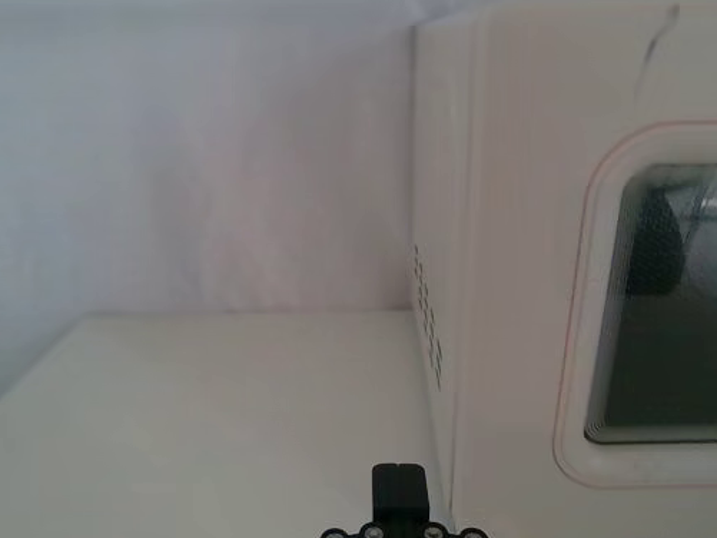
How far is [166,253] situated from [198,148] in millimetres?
104

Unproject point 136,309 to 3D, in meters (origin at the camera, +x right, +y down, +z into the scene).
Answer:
(-0.211, 0.039, 0.541)

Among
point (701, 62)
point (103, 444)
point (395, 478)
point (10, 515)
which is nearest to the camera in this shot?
point (395, 478)

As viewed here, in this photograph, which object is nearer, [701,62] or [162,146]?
[701,62]

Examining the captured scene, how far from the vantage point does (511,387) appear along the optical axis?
0.763 feet

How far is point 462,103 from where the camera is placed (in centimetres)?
21.3

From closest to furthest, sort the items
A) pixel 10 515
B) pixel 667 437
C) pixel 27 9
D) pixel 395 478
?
pixel 395 478 < pixel 667 437 < pixel 10 515 < pixel 27 9

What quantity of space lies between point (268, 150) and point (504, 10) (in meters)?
0.328

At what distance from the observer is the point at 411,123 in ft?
1.549

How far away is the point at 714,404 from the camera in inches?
9.58

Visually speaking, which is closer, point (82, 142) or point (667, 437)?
point (667, 437)

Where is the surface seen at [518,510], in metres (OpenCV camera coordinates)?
(0.073, 0.110, 0.255)

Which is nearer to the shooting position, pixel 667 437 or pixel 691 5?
pixel 691 5

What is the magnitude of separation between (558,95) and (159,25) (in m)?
0.371

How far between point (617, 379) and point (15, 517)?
1.078 feet

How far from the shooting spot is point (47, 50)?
46.0 centimetres

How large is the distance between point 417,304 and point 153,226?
0.246 m

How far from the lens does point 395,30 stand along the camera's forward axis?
448 mm

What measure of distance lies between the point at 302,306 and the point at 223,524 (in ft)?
0.821

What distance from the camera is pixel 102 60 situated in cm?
46.1

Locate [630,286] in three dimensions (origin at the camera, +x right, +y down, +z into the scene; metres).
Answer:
(0.107, 0.007, 0.221)

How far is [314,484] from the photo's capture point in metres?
0.341

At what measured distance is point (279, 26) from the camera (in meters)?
0.448
